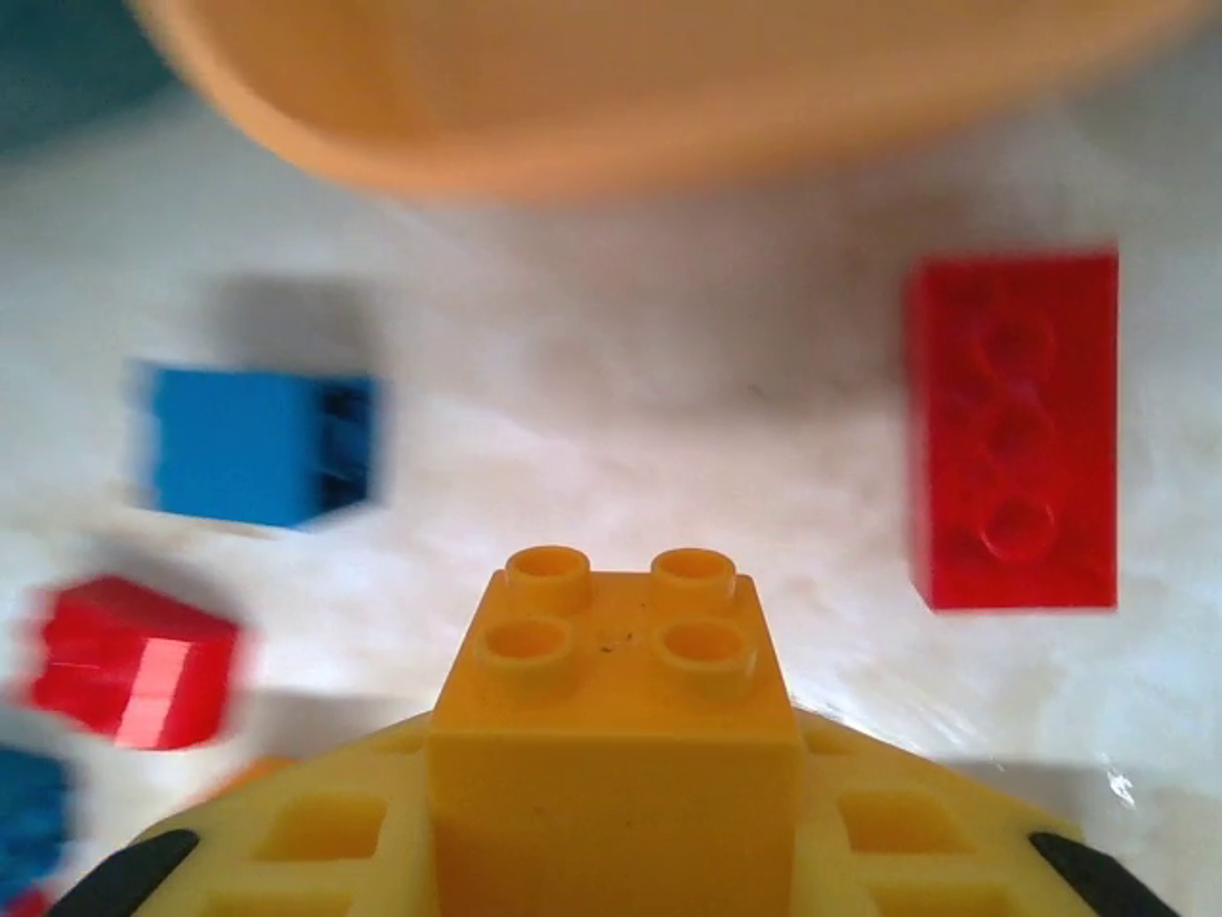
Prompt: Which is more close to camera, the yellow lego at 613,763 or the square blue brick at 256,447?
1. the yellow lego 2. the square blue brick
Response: 1.

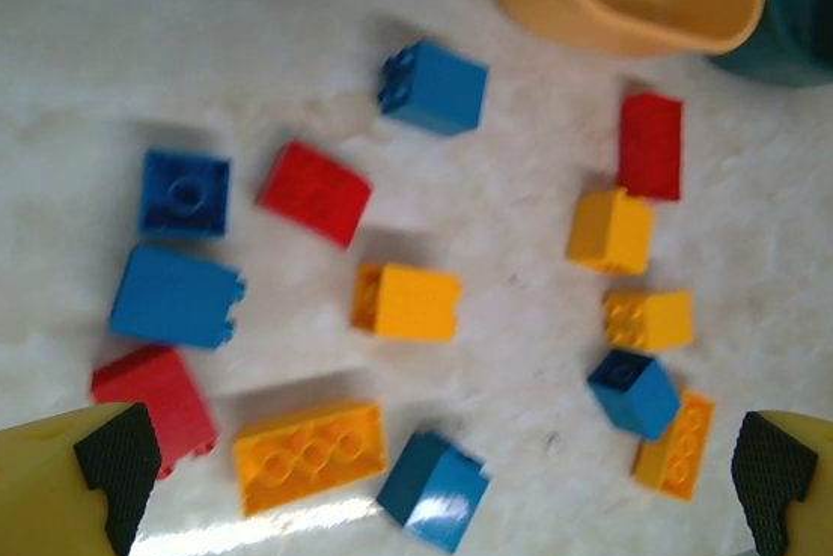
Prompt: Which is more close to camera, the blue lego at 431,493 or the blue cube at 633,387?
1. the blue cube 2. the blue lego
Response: 2.

